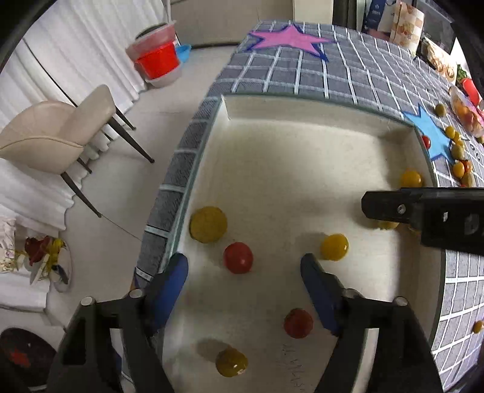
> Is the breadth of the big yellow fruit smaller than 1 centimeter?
No
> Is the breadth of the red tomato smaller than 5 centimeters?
Yes
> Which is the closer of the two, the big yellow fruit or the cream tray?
big yellow fruit
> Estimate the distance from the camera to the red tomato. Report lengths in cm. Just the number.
12.1
